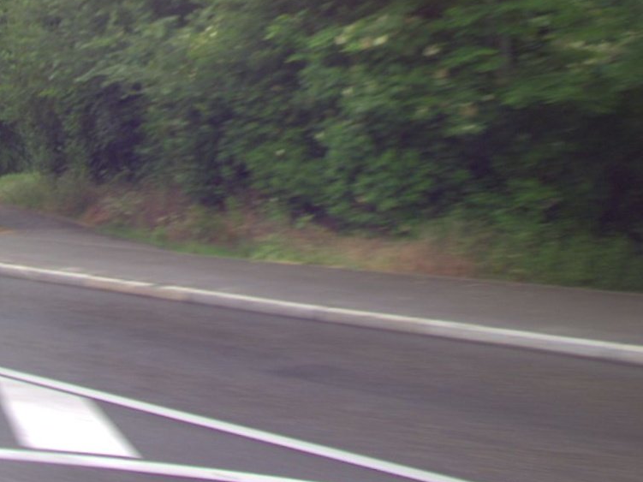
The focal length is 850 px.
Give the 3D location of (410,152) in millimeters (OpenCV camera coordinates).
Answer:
(1175, -1180, 12265)

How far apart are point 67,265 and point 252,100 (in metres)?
4.48

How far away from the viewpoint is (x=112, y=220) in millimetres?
17312

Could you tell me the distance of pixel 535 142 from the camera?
12.7 m

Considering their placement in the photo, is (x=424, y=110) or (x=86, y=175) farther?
(x=86, y=175)

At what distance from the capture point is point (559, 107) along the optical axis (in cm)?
1300

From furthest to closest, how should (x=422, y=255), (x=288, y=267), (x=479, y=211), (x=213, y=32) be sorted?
1. (x=213, y=32)
2. (x=479, y=211)
3. (x=422, y=255)
4. (x=288, y=267)

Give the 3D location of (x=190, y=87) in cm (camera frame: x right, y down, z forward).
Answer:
(-195, -225, 1285)

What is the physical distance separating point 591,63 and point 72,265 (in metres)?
7.87

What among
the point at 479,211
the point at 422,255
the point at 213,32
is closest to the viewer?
the point at 422,255

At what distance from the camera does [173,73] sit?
1347cm

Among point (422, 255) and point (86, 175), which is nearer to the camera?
point (422, 255)

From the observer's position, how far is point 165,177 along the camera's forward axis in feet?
51.4

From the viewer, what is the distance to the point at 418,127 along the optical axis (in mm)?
12200

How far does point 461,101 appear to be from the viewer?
11.7m

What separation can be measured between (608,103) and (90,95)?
902 centimetres

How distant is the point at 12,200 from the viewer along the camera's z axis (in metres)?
24.7

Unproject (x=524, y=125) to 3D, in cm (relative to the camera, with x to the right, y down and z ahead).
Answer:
(272, -159, 1278)

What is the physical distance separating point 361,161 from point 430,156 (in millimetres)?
913

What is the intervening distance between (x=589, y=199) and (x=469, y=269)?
2672 millimetres

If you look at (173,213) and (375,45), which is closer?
(375,45)

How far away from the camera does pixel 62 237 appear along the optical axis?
14.9 meters

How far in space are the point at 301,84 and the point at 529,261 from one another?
455cm
